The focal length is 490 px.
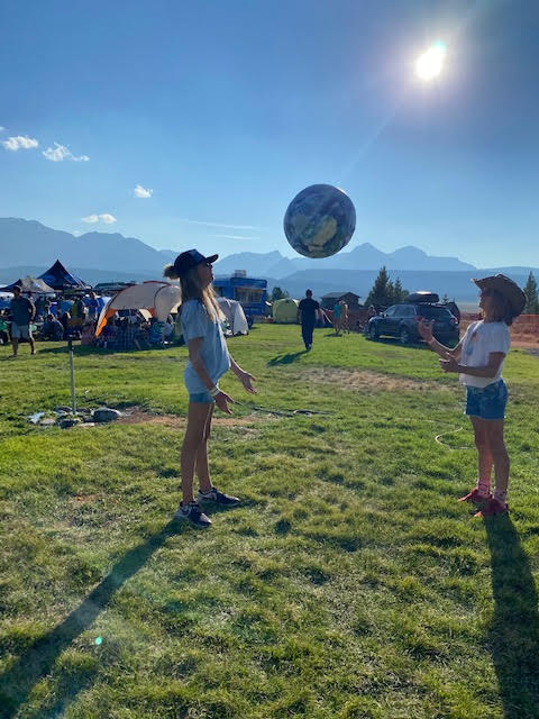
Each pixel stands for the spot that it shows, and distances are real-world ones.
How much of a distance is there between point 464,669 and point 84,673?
1862mm

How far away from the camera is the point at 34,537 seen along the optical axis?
3.64 metres

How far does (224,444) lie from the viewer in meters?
6.06

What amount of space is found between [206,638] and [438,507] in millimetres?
2492

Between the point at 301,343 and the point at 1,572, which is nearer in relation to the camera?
the point at 1,572

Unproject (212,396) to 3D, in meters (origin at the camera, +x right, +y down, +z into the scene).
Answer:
(-0.44, 0.28, 3.81)

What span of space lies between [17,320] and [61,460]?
1055cm

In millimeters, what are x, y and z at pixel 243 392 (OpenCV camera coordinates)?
(-496, 623, 9289)

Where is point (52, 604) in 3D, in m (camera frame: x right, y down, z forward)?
(-1.28, 1.44, 2.90)

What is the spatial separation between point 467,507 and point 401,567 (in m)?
1.27

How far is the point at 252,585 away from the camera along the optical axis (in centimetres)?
309

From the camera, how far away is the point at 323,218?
7566mm

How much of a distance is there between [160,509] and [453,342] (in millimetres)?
18824

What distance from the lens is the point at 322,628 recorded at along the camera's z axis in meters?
2.72

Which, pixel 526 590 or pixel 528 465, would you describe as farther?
pixel 528 465

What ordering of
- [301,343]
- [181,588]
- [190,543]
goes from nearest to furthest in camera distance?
[181,588], [190,543], [301,343]

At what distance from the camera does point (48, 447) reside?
567cm

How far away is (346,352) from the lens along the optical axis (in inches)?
653

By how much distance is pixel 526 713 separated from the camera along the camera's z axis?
218 cm

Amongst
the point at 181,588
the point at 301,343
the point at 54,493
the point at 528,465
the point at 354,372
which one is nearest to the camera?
the point at 181,588

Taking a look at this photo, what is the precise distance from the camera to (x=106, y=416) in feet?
23.5

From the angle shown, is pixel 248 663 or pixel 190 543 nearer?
pixel 248 663

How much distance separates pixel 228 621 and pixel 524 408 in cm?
759
